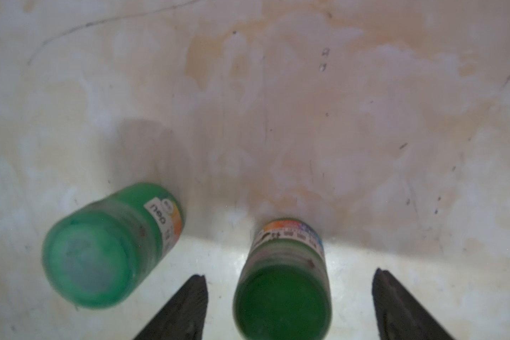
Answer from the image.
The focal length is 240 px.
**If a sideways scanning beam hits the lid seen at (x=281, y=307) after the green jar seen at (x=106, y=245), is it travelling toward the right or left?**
Right

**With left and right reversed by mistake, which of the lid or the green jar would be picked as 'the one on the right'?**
The green jar

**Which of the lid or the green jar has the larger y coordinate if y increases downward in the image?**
The lid

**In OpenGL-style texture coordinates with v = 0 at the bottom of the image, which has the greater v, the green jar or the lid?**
The green jar

